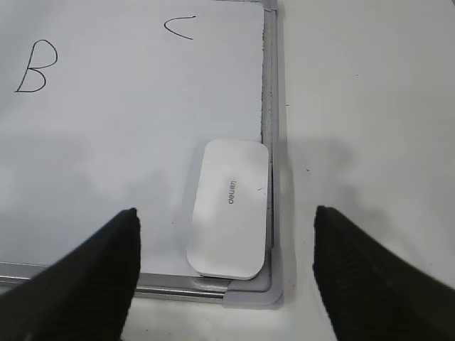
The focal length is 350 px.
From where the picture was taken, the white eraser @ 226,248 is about 11.0 in away.
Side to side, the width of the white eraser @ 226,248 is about 2.4 in.
